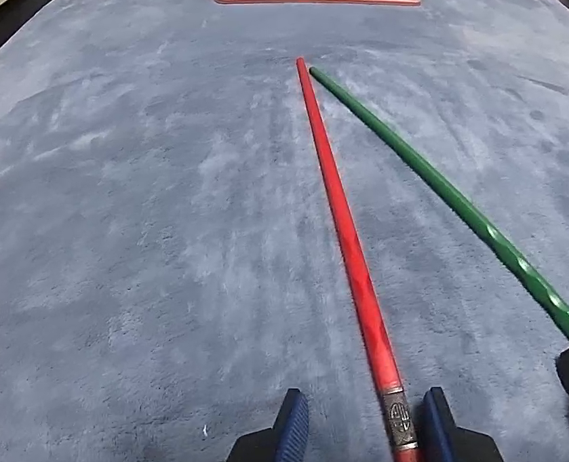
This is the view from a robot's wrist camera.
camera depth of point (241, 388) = 5 inches.
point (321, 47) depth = 10 inches.
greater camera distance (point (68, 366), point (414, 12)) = Point (414, 12).
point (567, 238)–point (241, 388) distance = 6 inches.
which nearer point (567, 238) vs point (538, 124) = Point (567, 238).
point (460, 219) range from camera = 6 inches.
